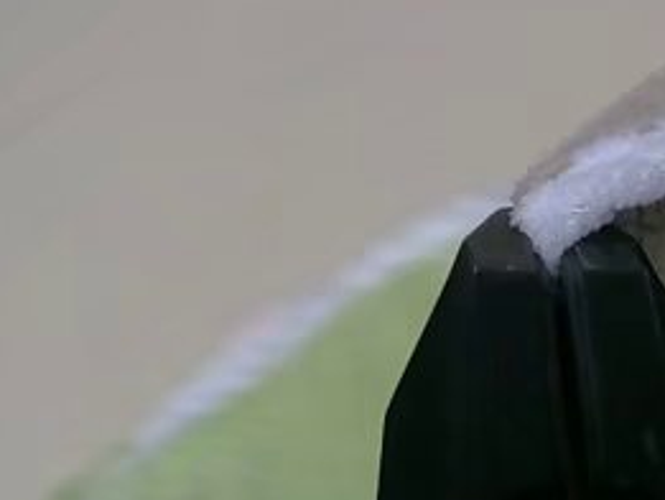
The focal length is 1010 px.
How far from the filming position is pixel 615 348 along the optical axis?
0.089 m

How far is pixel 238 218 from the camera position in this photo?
0.980 ft

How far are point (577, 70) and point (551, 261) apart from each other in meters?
0.158

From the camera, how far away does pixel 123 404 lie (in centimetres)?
28.9

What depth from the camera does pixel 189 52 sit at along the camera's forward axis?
0.353 meters

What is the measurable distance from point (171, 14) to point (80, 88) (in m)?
0.044

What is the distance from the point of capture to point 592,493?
0.078 m

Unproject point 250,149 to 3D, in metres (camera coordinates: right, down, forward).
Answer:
(-0.024, -0.031, 0.311)

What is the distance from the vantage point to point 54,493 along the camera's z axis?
0.286 meters

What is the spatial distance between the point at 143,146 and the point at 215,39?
0.045 meters

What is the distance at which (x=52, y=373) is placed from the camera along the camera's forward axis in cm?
31.2

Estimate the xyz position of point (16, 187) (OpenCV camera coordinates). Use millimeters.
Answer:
(-111, -23, 371)

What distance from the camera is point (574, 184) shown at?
0.367 ft

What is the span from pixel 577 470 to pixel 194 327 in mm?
214

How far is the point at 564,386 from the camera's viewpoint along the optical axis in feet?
0.293

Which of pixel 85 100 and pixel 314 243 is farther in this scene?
pixel 85 100

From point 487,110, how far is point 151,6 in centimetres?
17.0

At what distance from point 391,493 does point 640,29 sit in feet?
0.649

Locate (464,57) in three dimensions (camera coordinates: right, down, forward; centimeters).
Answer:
(3.8, -5.4, 27.8)
